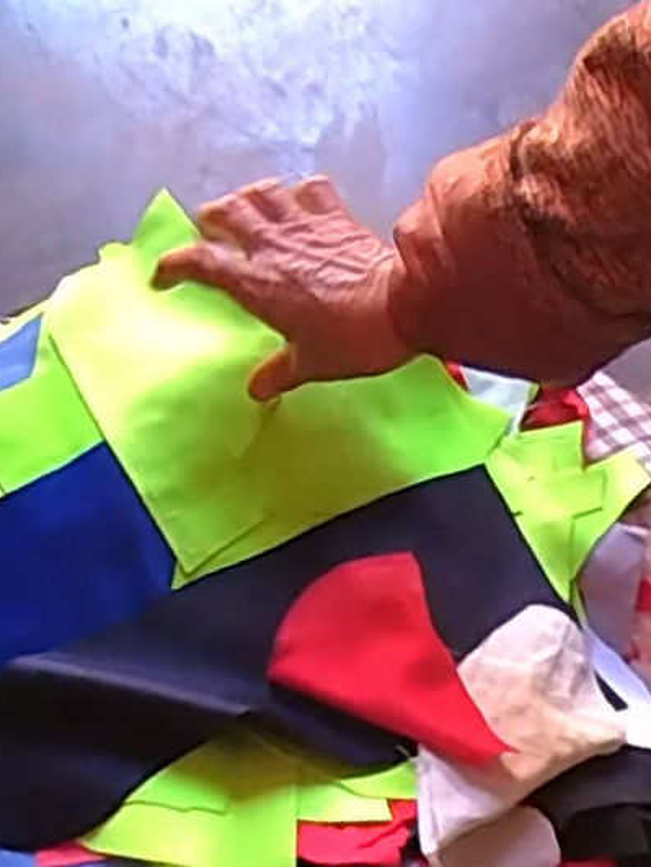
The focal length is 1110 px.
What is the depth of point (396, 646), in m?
0.53
